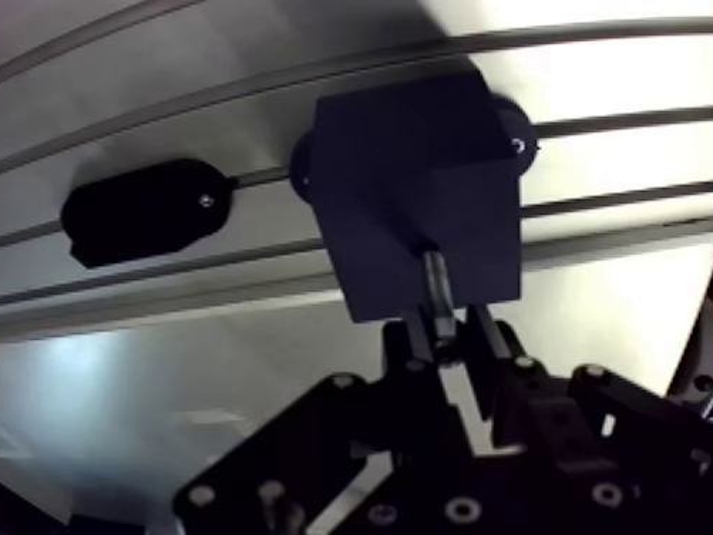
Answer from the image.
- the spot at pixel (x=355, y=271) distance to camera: 22 cm
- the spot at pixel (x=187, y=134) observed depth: 25 cm
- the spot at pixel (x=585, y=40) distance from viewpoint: 21 cm
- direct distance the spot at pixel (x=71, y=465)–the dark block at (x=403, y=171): 54 cm
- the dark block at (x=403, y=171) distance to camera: 19 cm
